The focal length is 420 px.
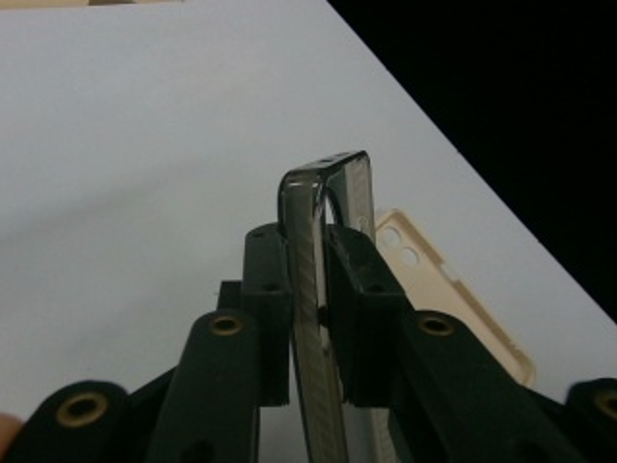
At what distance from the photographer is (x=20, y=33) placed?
25.9 cm

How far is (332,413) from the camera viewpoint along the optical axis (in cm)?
10.1

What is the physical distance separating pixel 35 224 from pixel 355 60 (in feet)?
1.18

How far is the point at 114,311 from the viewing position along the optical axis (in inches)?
8.23

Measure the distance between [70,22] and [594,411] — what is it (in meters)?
0.36

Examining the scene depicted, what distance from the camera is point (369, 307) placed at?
77 mm

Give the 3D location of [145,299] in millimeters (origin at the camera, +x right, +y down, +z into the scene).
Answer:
(-89, 37, 220)

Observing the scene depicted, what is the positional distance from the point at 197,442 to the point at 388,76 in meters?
0.48

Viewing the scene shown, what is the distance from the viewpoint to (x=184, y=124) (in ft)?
0.96

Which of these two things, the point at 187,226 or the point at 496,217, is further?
the point at 496,217

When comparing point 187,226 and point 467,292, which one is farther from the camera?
point 467,292

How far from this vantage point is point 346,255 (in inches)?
3.64

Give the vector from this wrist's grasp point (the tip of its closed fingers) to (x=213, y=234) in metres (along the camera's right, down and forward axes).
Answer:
(-0.060, -0.006, 0.148)

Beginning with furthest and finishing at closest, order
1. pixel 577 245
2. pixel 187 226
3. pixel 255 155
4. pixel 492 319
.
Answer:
pixel 577 245 → pixel 492 319 → pixel 255 155 → pixel 187 226

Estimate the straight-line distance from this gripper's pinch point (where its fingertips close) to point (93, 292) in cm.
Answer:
14.7

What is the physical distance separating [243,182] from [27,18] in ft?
0.61

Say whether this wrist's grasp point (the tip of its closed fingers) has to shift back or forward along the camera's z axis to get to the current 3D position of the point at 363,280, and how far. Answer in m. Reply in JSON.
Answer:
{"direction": "back", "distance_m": 0.032}

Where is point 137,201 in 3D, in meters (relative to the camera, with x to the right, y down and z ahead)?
(-0.104, -0.018, 0.246)

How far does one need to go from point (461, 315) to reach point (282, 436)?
0.18 metres

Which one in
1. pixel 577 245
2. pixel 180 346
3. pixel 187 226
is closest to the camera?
pixel 180 346

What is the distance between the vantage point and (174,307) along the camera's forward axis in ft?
0.74

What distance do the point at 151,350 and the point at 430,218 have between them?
10.38 inches

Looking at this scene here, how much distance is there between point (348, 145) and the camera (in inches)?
14.74

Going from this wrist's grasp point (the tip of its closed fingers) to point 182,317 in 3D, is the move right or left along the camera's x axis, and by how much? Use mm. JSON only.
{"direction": "left", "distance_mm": 69}

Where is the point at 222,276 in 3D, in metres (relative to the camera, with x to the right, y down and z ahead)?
(-0.052, 0.028, 0.252)

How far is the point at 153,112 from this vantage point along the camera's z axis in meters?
0.28
